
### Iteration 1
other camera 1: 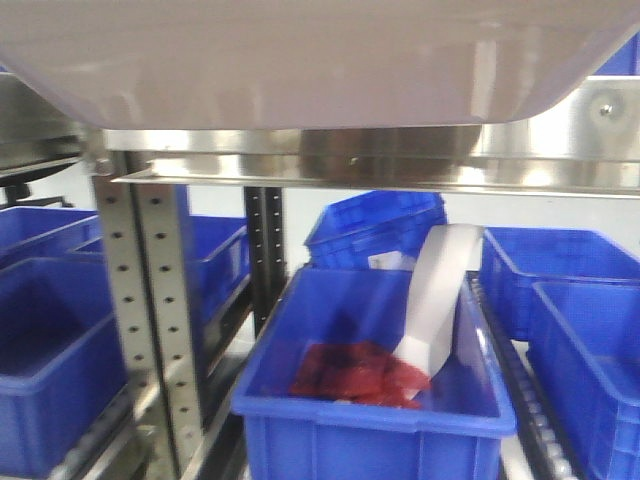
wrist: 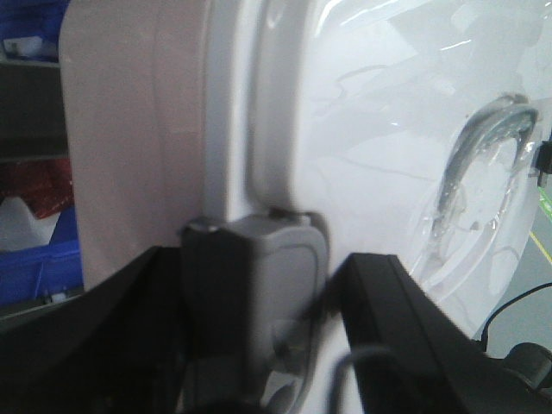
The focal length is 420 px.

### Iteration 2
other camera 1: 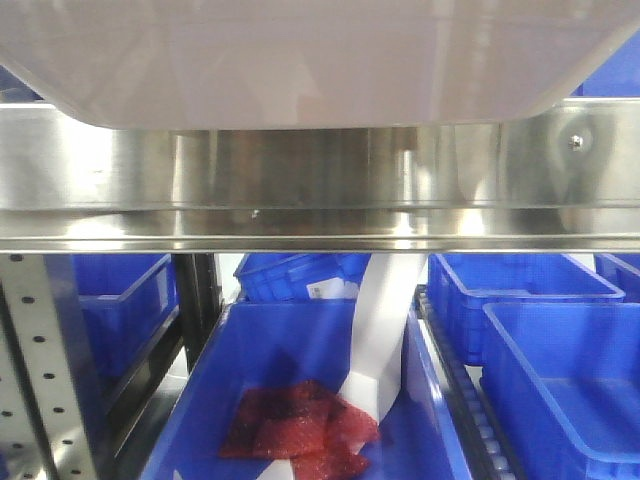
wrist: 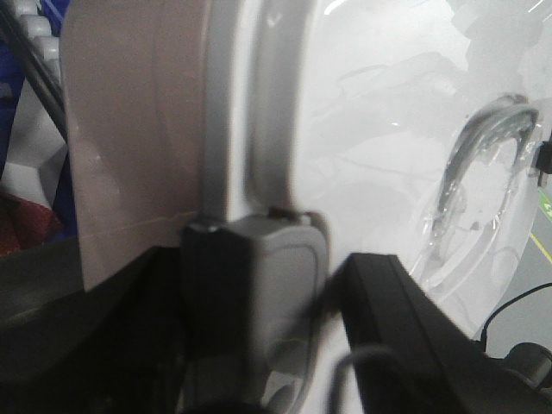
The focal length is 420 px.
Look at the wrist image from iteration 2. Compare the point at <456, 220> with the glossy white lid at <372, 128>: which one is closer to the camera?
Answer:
the glossy white lid at <372, 128>
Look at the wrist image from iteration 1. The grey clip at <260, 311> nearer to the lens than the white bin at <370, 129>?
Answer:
yes
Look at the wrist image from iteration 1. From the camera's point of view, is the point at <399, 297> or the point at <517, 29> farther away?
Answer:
the point at <517, 29>
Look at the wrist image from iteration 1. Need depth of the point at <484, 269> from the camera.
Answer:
10.3 in
